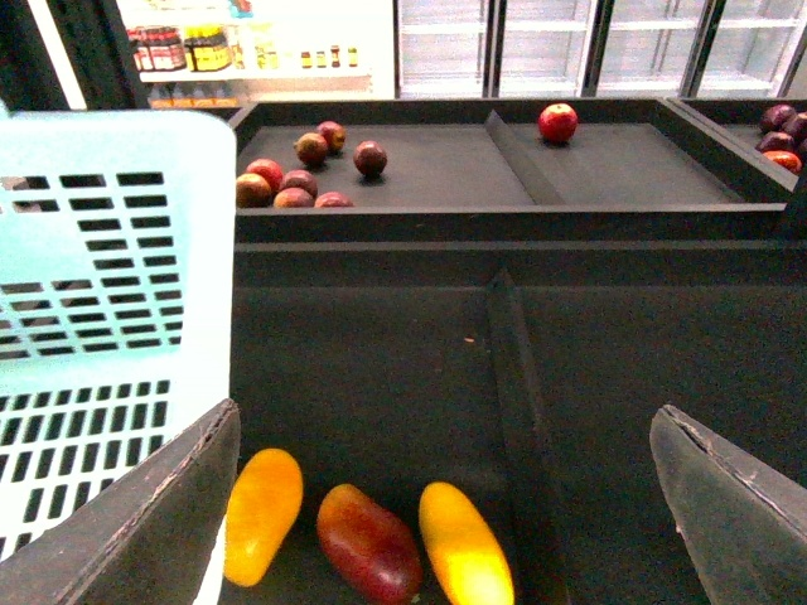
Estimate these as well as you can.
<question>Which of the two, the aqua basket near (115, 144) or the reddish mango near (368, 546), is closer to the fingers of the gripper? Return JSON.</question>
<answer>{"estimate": "aqua basket"}</answer>
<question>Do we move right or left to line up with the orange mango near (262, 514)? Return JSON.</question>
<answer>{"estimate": "left"}</answer>
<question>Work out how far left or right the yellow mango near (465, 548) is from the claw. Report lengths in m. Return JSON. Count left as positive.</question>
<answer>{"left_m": -0.043}</answer>
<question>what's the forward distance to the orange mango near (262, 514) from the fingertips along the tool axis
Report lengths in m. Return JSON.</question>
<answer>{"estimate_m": 0.207}</answer>
